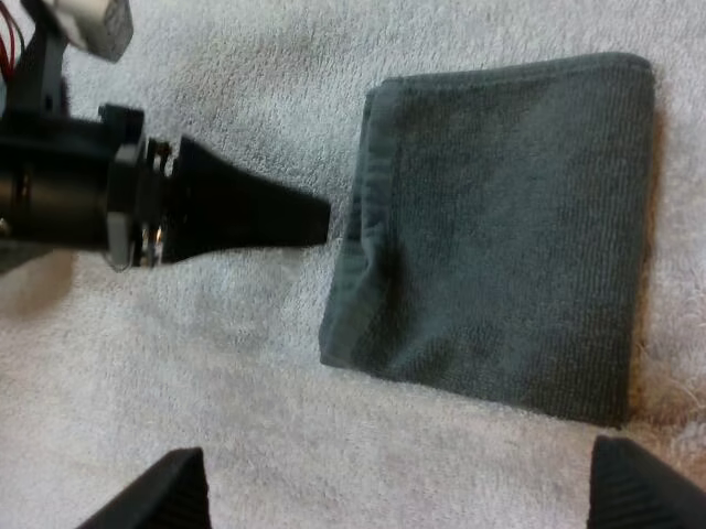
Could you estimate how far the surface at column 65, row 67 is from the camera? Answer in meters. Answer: 0.494 m.
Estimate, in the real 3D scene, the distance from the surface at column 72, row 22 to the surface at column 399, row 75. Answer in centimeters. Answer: About 15.8 cm, straight-line.
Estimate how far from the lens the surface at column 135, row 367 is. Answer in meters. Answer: Maybe 0.427 m.
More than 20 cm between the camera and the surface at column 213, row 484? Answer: Yes.
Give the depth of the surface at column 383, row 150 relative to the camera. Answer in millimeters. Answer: Maybe 347 mm.
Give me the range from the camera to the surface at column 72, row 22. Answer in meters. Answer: Looks like 0.282 m.
